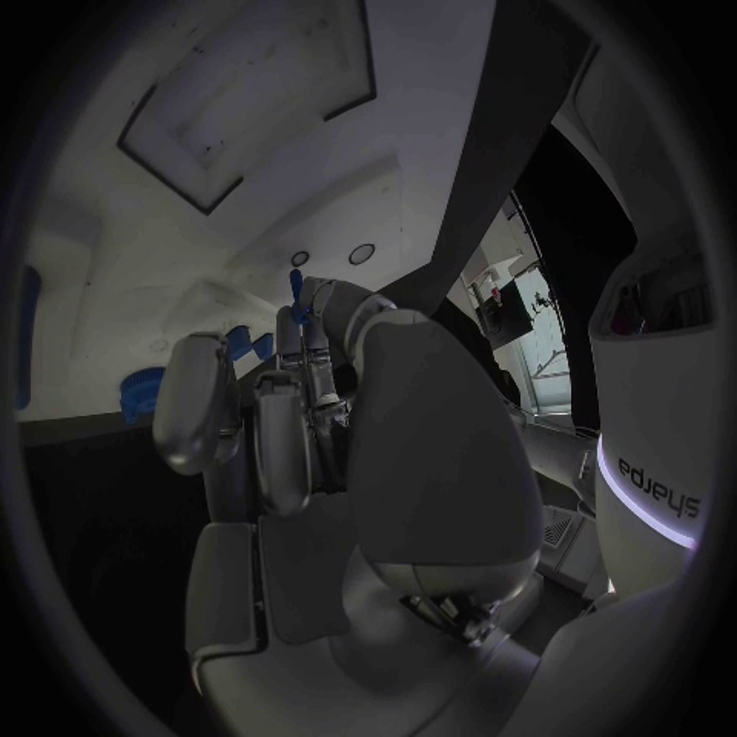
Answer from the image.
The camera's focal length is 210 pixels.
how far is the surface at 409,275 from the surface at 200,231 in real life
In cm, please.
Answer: 23.5
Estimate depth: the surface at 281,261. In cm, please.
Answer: 11.7
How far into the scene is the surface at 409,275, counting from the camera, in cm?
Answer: 25.7
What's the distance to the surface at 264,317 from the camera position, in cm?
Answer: 16.6
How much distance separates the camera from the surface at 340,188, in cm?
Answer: 8.9
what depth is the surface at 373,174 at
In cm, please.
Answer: 9.0
